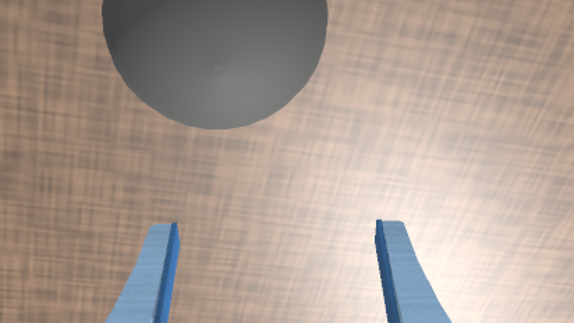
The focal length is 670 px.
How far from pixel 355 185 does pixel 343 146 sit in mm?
22

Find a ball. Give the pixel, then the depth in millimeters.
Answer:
(215, 14), 168 millimeters

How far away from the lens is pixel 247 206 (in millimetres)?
288

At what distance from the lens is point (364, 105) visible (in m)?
0.26

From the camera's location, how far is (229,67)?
17.4 cm

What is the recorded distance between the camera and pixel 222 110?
185 mm

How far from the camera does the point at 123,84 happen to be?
24.7 cm

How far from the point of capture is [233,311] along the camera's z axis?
1.063 ft

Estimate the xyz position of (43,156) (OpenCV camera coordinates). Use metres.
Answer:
(-0.095, -0.002, 0.262)

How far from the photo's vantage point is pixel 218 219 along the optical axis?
0.951ft

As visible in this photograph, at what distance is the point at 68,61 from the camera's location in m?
0.24

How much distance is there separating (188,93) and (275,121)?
0.287 feet

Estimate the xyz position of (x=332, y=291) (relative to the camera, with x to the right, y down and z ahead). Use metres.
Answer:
(0.022, 0.062, 0.324)
